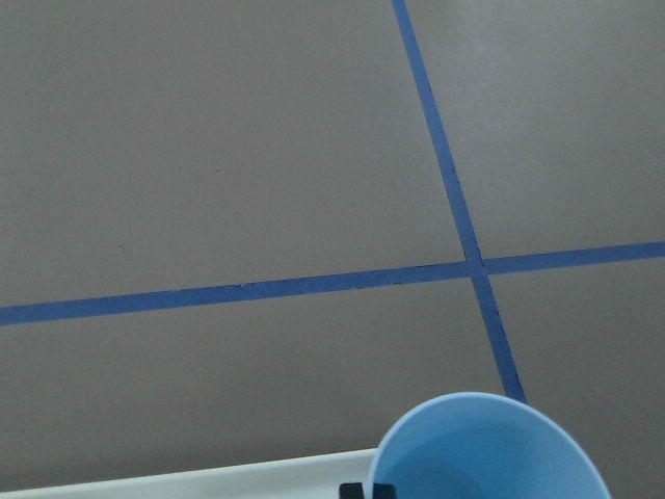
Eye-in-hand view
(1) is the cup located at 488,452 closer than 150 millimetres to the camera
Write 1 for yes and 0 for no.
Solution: 0
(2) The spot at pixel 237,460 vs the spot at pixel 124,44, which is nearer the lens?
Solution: The spot at pixel 237,460
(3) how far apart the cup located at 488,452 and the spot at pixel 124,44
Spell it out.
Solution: Three hundred thirty-three millimetres
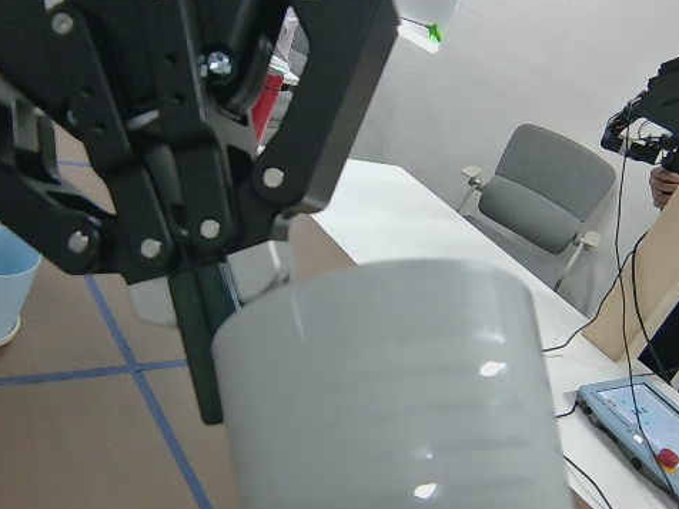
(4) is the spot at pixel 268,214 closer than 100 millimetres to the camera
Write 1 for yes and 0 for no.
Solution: 0
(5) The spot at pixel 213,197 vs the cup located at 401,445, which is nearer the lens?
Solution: The cup located at 401,445
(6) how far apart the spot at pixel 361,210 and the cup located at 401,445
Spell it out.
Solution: One thousand three hundred thirty-nine millimetres
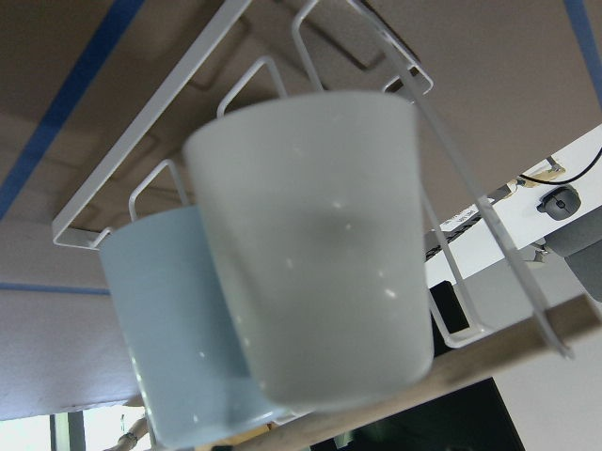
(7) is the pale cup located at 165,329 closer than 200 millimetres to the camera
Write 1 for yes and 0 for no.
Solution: 1
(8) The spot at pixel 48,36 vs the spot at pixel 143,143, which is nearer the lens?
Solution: The spot at pixel 48,36
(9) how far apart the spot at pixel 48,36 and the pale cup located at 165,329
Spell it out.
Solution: One hundred thirty-three millimetres
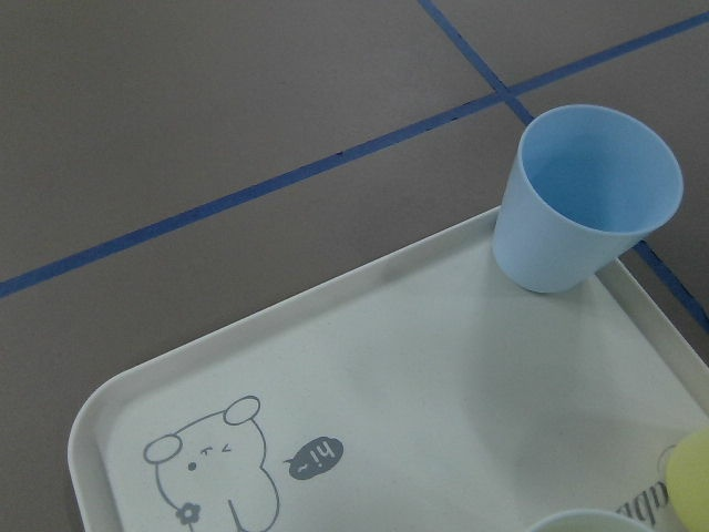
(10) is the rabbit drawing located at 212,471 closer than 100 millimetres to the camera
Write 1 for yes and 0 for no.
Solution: 0
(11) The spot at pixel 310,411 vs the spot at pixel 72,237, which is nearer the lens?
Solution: The spot at pixel 310,411
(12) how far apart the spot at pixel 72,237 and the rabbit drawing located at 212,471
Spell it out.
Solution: One hundred sixty-four millimetres
